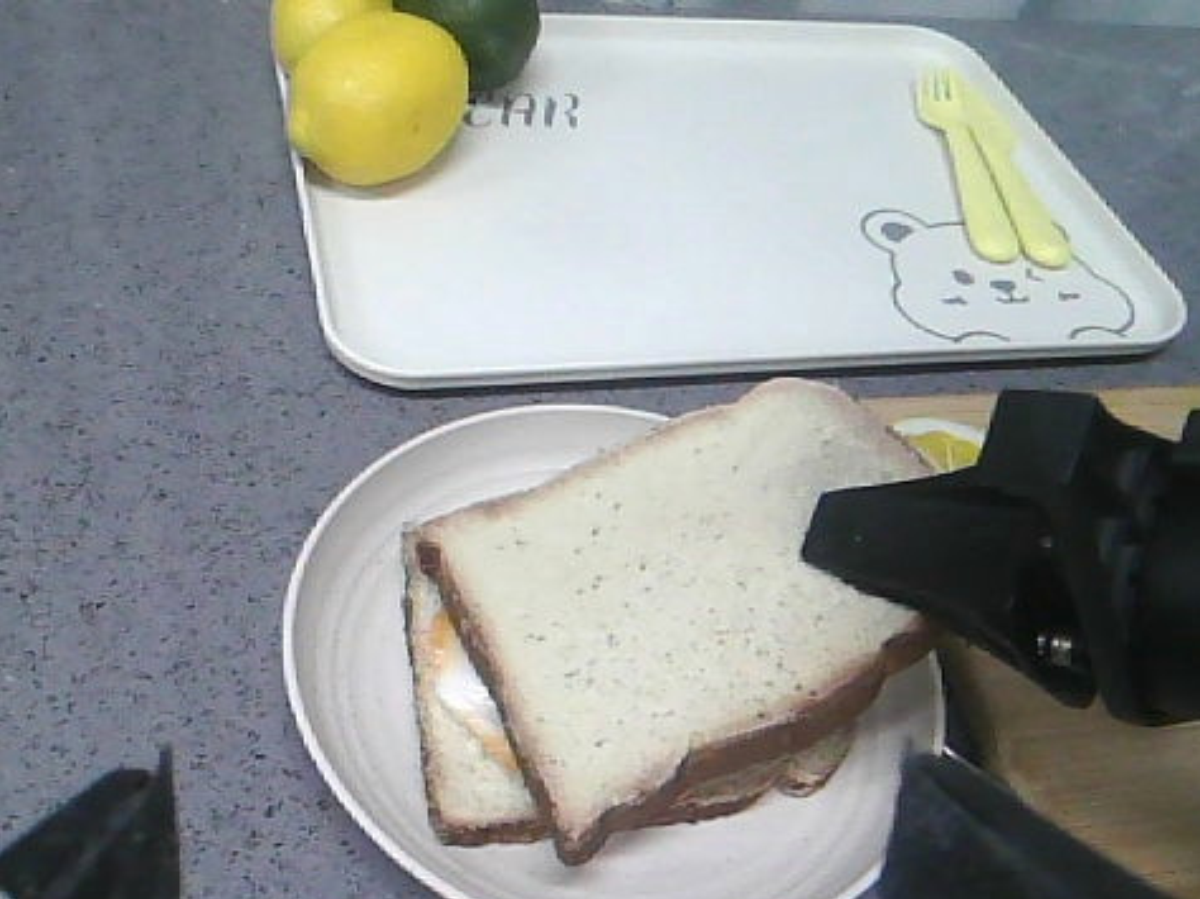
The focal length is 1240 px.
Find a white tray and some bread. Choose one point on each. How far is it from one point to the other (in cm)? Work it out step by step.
White tray: at (689, 196), depth ~ 57.0 cm
Bread: at (656, 644), depth ~ 33.8 cm
Difference in the image plane ~ 19.2 cm
Depth difference = 57.0 - 33.8 = 23.2 cm
Straight-line distance = sqrt(difference in the image plane**2 + depth difference**2) = sqrt(19.2**2 + 23.2**2) = 30.1 cm
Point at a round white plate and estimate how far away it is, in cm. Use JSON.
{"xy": [745, 880], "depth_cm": 34.8}
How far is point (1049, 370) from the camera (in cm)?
52.5
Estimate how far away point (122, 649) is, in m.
0.374
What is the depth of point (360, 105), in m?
0.498
